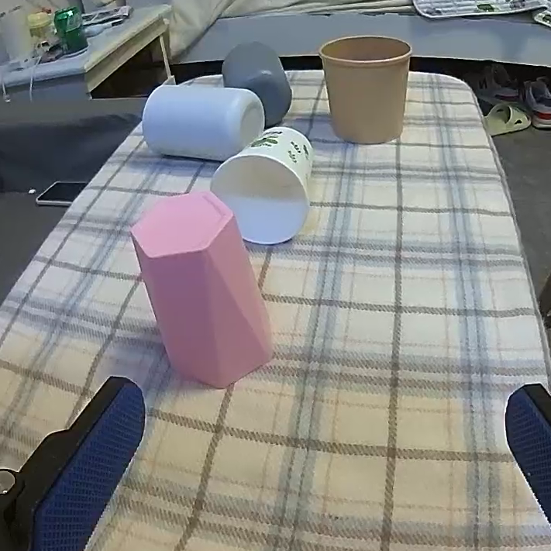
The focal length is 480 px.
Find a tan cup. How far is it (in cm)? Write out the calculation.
Location: (366, 87)
Opposite edges: (326, 90), (406, 90)
Size in pixels = 406 - 326 = 80 px
Actual size ≈ 7.6 cm
Depth = focal length × actual size / size in pixels = 480 × 7.6 / 80 = 45.6 cm
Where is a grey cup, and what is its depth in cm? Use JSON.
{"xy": [258, 80], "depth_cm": 45.9}
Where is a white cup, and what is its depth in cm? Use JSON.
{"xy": [204, 122], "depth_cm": 40.9}
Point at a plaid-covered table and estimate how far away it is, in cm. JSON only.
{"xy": [366, 351], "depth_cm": 28.0}
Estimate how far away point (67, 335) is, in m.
0.296
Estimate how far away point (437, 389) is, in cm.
25.6
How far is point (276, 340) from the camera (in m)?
0.290
